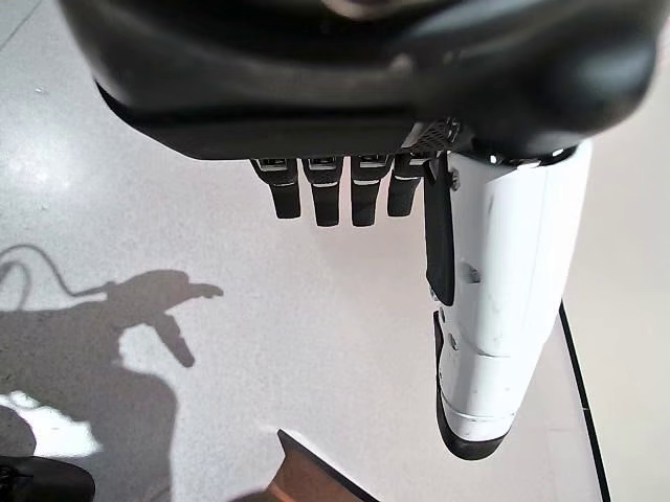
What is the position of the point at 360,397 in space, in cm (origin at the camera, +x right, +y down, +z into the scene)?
(3.5, 34.2, 75.0)

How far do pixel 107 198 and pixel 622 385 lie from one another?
5.582ft

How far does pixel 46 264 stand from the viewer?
1.630 feet

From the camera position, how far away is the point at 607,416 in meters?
1.248

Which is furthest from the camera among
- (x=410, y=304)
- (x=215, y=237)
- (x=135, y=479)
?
(x=410, y=304)

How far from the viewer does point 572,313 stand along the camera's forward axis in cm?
140.4

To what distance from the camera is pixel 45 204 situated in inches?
20.57

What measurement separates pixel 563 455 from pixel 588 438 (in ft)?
0.739

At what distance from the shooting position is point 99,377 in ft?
1.605

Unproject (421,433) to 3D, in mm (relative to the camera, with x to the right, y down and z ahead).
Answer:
(184, 455, 810)

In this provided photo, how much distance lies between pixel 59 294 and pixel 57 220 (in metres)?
0.119

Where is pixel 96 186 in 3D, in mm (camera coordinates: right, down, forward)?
(-422, -98, 573)

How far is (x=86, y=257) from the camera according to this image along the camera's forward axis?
0.529 metres

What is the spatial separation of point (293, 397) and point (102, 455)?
1.006 feet

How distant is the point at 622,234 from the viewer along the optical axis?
1350mm

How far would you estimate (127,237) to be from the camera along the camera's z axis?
0.574 metres

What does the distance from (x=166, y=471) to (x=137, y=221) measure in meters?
0.402

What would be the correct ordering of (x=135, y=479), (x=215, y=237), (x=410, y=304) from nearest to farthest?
(x=135, y=479) → (x=215, y=237) → (x=410, y=304)

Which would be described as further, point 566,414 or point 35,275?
point 566,414

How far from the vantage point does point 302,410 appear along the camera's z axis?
659 millimetres

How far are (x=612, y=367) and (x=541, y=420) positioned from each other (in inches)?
16.33

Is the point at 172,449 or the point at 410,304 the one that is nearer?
the point at 172,449

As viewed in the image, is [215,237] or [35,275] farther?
[215,237]
